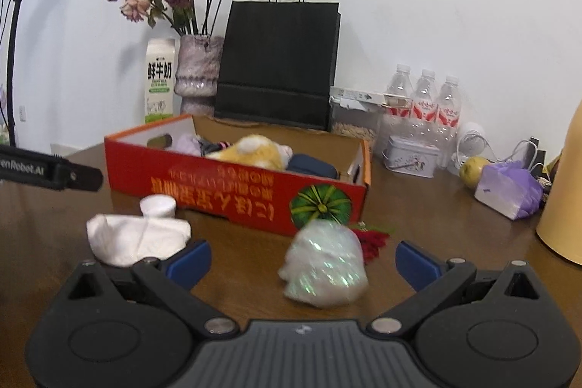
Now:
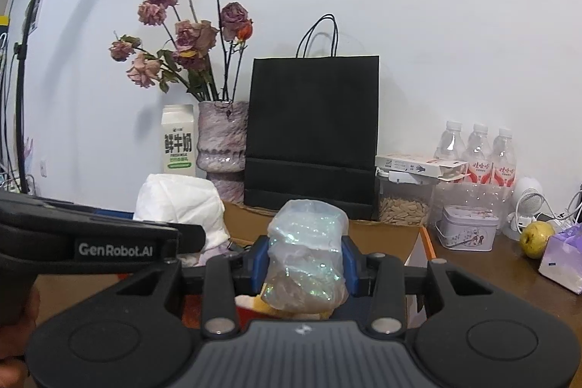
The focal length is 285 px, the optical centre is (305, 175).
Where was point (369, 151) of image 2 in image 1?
[325, 82]
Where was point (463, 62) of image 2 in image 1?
[418, 17]
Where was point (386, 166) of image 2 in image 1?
[338, 94]
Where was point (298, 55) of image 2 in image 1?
[271, 0]
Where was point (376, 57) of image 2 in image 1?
[336, 4]
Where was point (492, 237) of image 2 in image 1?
[432, 165]
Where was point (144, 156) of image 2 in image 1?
[124, 90]
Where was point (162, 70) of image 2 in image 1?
[150, 8]
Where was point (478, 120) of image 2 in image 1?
[427, 66]
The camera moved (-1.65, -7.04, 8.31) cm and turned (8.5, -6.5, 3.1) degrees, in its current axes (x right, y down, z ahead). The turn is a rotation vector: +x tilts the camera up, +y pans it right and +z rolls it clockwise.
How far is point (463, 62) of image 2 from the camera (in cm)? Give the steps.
Match in image 1: (418, 17)
Lens distortion: too large to triangulate
Estimated depth ≈ 49.6 cm
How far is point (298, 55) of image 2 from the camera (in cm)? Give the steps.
Match in image 1: (271, 0)
Lens distortion: too large to triangulate
Estimated depth ≈ 59.2 cm
